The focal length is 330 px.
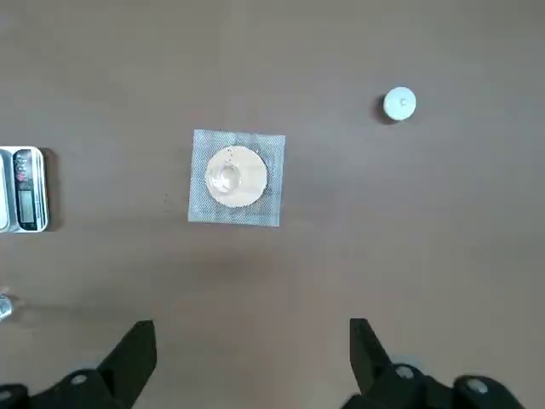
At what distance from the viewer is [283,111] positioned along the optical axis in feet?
1.85

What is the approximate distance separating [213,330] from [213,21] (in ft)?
1.77

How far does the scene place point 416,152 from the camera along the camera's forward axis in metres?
0.57

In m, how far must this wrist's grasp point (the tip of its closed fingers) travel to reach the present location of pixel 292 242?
0.43

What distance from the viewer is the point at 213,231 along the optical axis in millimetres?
585

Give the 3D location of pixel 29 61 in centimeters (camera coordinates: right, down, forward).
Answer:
(-42.1, -24.8, 56.4)

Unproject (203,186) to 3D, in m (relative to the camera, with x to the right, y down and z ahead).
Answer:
(-0.095, -0.027, 0.451)

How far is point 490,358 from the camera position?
596 millimetres

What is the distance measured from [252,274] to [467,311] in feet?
1.29

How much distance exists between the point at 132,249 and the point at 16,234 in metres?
0.21

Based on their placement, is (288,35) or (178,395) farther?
(178,395)

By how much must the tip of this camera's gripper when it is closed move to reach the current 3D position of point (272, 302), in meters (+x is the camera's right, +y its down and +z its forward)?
(0.007, 0.121, 0.439)

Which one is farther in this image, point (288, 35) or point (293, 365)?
point (293, 365)

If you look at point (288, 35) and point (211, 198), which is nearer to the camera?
point (211, 198)

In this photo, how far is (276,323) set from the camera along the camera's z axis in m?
0.60

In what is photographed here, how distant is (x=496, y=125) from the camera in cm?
55.8

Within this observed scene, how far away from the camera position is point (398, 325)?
0.59m

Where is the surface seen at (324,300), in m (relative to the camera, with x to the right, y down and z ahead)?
(0.091, 0.170, 0.593)

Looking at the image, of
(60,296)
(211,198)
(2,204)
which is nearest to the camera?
(211,198)

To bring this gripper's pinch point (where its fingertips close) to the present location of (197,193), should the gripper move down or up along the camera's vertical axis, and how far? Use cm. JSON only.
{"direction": "up", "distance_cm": 7.1}

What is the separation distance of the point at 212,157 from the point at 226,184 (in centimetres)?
4.4

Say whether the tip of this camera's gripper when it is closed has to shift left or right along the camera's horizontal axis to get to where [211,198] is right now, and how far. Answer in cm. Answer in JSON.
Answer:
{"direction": "left", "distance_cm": 7.6}

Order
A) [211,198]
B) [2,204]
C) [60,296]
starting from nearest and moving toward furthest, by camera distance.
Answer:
[211,198]
[2,204]
[60,296]

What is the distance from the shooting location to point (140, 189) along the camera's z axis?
1.906 feet

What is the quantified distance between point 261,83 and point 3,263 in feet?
1.87

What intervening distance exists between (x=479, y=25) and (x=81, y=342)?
0.90 meters

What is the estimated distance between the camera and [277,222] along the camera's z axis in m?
0.46
